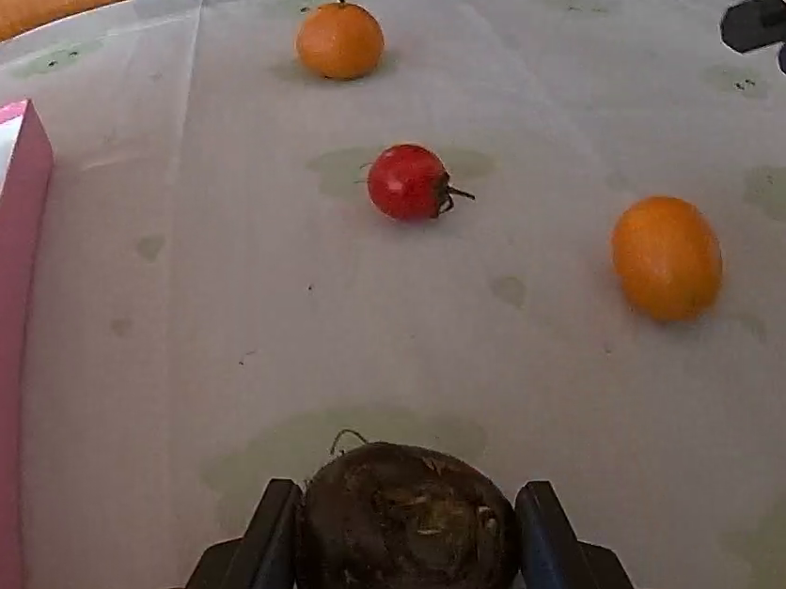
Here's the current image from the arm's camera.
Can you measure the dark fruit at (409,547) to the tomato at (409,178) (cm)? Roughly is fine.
approximately 12 centimetres
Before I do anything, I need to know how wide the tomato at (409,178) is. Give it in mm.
approximately 25 millimetres
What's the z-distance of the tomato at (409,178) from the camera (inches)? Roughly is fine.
approximately 7 inches
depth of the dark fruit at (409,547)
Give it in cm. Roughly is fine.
approximately 10 centimetres
